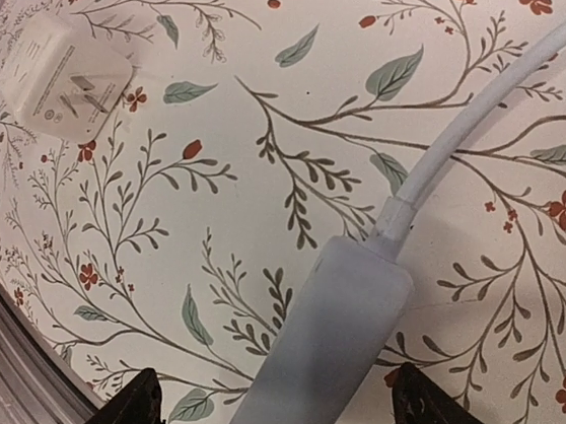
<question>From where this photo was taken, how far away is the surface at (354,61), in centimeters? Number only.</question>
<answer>13.6</answer>
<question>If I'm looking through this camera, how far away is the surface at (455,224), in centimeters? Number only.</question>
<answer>11.7</answer>
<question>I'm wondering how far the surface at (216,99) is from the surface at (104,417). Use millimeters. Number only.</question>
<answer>138</answer>
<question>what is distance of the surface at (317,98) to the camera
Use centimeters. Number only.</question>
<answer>14.0</answer>
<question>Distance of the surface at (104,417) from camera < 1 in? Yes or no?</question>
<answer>no</answer>
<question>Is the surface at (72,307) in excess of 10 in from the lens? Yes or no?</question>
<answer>no</answer>
